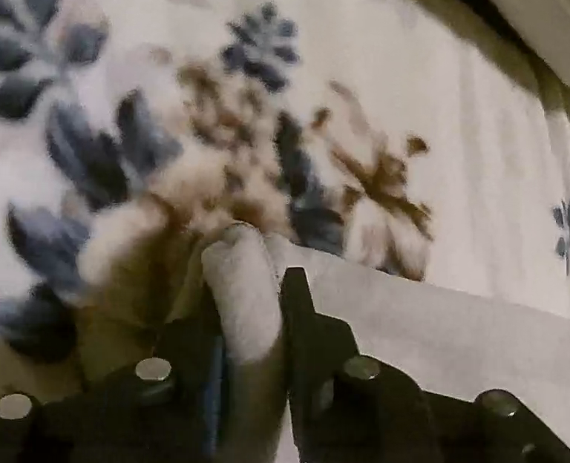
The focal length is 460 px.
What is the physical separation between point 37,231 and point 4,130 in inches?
1.26

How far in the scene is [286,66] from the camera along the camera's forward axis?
0.17 metres

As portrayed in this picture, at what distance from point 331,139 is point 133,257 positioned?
90 millimetres

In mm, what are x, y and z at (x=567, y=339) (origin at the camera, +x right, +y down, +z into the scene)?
(163, 68, 223)

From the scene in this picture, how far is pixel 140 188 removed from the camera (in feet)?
0.46

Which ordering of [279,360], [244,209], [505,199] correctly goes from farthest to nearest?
[505,199], [244,209], [279,360]

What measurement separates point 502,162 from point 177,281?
0.19 meters

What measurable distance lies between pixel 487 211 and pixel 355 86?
0.10 m

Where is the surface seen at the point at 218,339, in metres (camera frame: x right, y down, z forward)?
(-0.014, 0.023, 0.095)

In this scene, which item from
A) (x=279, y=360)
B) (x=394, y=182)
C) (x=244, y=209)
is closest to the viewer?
(x=279, y=360)

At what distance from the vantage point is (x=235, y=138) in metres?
0.16

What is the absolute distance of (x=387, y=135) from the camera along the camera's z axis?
0.636ft

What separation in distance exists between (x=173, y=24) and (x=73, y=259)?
0.291 feet

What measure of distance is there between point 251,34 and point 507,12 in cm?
17.1

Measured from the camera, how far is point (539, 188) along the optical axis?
25.7 cm

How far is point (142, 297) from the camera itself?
5.42 inches

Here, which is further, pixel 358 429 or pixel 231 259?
pixel 231 259

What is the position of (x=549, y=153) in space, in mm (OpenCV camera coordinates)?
(180, -45, 268)

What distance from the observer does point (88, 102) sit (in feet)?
0.43

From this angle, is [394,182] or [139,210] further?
[394,182]

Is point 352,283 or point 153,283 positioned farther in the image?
point 352,283

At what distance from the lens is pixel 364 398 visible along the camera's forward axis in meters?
0.08

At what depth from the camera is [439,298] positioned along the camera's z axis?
18.1cm
